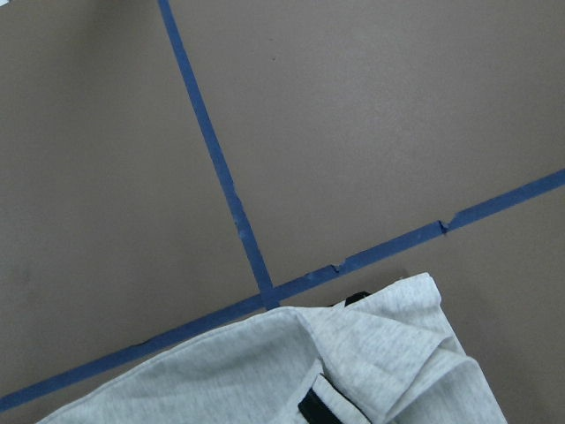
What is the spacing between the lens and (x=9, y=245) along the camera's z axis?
1.100 feet

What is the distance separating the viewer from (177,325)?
28.7 centimetres

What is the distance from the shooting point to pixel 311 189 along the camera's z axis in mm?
303

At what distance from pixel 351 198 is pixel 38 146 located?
282mm

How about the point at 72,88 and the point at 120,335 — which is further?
the point at 72,88

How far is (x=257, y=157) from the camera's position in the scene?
320 mm

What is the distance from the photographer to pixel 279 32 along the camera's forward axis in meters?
0.36

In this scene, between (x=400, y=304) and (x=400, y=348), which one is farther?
(x=400, y=304)

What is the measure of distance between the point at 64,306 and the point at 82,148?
0.13 metres

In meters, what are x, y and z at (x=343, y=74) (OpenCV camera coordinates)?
(0.049, -0.110, 0.330)

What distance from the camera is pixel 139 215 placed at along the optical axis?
1.057ft

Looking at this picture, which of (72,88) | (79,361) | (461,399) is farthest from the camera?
(72,88)

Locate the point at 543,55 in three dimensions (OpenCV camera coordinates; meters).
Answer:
(0.194, -0.116, 0.304)

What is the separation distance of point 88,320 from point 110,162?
0.13 m

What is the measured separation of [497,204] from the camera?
0.899 feet

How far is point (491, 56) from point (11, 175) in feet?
1.35

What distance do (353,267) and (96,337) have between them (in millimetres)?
191

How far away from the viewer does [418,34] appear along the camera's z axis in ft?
1.08

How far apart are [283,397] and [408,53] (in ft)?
0.89

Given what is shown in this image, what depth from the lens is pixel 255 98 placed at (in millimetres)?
339

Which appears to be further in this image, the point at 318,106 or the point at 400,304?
the point at 318,106

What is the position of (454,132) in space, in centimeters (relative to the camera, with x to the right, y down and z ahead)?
(12.4, -5.6, 29.6)

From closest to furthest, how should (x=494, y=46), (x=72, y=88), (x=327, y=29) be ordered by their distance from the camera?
(x=494, y=46) → (x=327, y=29) → (x=72, y=88)
